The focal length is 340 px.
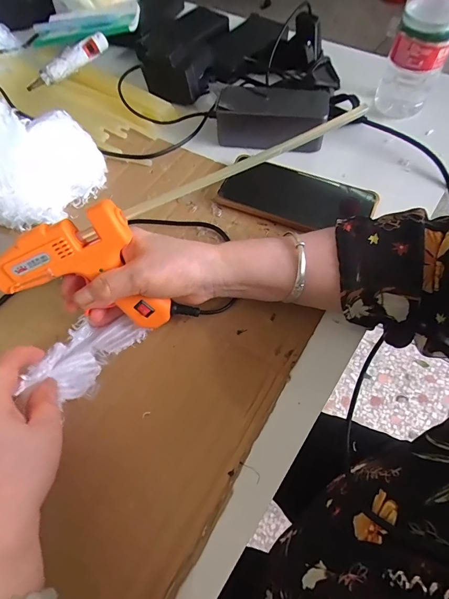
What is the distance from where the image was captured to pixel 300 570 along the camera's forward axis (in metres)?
0.283

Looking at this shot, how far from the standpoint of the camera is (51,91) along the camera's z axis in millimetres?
511

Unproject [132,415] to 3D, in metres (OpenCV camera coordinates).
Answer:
(-0.074, 0.094, 0.274)

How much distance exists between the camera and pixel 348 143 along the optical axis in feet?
1.395

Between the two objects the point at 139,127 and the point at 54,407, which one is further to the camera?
the point at 139,127

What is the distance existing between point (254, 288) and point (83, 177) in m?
0.261

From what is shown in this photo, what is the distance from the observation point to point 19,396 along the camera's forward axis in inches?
10.12

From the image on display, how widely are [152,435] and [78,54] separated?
1.708 feet

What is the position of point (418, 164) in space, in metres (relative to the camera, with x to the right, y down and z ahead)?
(0.233, -0.161, 0.406)

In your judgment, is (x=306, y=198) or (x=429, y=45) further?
(x=306, y=198)

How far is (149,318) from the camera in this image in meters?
0.295

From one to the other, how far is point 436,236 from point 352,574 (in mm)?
250

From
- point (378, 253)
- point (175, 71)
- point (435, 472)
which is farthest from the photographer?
point (175, 71)

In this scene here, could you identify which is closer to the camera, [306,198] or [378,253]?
[378,253]

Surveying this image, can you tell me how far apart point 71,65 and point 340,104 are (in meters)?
0.378

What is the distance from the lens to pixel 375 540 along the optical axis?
0.240 meters

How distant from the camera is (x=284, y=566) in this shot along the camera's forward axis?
1.041 feet

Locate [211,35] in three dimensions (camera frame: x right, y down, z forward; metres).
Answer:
(-0.024, -0.487, 0.625)

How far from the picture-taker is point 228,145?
1.456 feet

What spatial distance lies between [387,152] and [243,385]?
13.46 inches

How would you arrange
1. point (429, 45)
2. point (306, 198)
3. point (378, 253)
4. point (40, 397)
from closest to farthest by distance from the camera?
point (40, 397)
point (378, 253)
point (429, 45)
point (306, 198)

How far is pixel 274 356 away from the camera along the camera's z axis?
299mm
